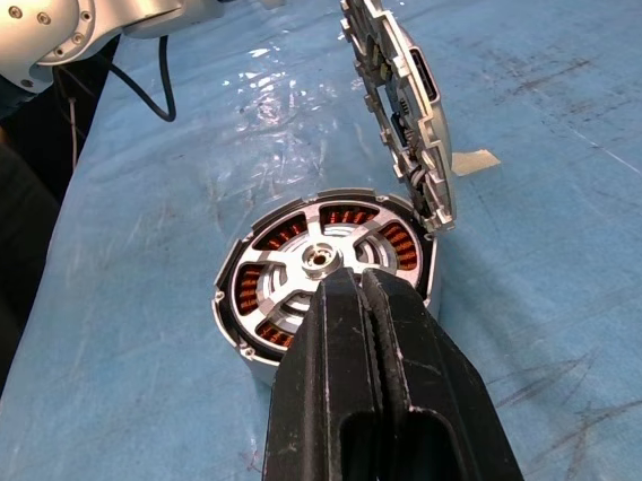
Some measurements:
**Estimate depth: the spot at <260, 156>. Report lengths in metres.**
0.334

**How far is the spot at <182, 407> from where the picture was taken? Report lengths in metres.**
0.199

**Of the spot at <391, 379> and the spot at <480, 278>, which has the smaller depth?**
spot at <391, 379>

